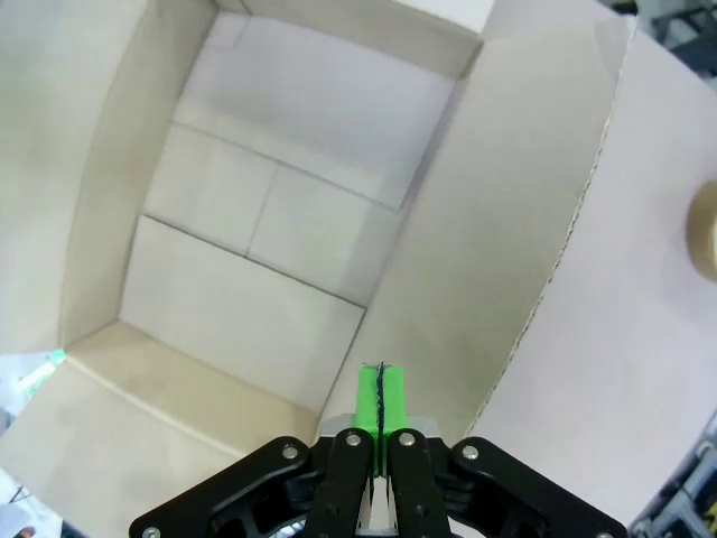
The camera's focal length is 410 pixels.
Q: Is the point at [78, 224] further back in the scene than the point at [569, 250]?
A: no
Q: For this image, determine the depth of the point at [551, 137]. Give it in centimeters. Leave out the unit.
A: 15.1
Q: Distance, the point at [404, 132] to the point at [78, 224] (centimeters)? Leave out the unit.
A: 28.6
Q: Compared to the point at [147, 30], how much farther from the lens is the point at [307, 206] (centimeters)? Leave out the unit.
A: 10.8
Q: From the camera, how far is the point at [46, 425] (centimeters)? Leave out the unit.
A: 24.7
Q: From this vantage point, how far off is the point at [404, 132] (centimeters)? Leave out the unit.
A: 33.1
